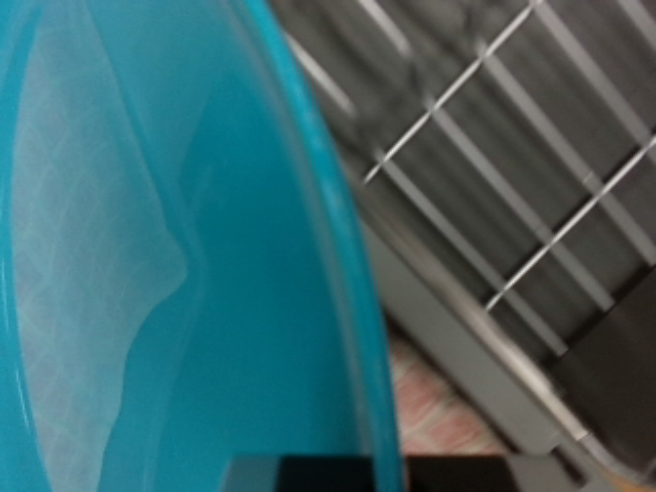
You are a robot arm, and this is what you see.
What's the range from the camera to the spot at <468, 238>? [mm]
303 millimeters.
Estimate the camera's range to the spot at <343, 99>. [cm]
28.8 centimeters.
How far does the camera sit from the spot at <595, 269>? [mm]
307 millimeters.
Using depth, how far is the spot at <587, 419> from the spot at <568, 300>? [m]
0.078 meters.
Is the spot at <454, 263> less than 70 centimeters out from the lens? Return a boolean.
True
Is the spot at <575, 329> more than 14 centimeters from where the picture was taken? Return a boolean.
True
